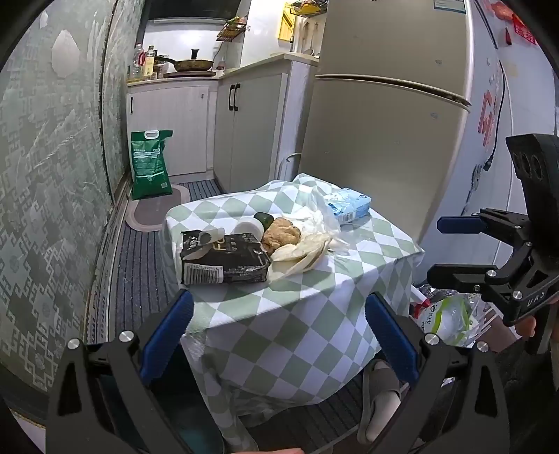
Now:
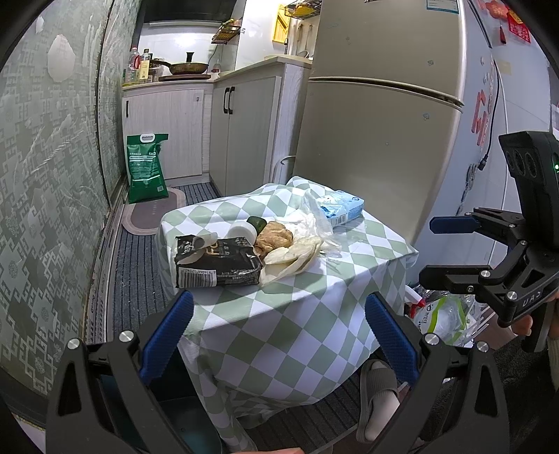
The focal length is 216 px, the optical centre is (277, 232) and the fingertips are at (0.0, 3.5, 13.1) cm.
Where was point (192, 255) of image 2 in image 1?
[198, 251]
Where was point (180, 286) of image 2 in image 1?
[185, 283]
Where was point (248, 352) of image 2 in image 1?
[253, 350]
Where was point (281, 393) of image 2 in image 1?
[285, 393]
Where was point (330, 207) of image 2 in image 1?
[337, 205]
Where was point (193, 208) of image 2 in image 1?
[198, 203]
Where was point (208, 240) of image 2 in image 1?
[215, 236]
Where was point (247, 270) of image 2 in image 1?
[255, 266]
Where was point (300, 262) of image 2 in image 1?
[309, 259]
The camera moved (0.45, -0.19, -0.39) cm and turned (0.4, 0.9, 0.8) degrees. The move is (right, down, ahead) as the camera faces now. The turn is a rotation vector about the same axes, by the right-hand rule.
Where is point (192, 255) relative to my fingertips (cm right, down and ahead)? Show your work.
Same point in image 1: (198, 251)
Lens distortion: small
With the camera's turn undone = (198, 251) rotated by (-0.4, -0.9, -0.8) degrees = (194, 254)
Parallax in x = 194 − 192 = 2 px, too small to triangulate
Depth by eye ≈ 15.7 cm
Right of the camera ≈ -6.6 cm
Down from the camera ≈ 1.8 cm
Offset = (right, down, depth) − fingertips = (-6.6, 1.8, 15.7) − (0.0, 3.5, 13.1) = (-6.6, -1.7, 2.6) cm
Between the fingers? no
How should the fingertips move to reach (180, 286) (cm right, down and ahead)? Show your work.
Same point in image 1: (185, 283)
Lens distortion: small
With the camera's turn undone = (185, 283) rotated by (-0.4, -0.9, -0.8) degrees = (182, 286)
Parallax in x = 182 − 180 = 2 px, too small to triangulate
Depth by eye ≈ 15.1 cm
Right of the camera ≈ -7.5 cm
Down from the camera ≈ 4.2 cm
Offset = (right, down, depth) − fingertips = (-7.5, 4.2, 15.1) − (0.0, 3.5, 13.1) = (-7.5, 0.7, 2.0) cm
Between the fingers? no
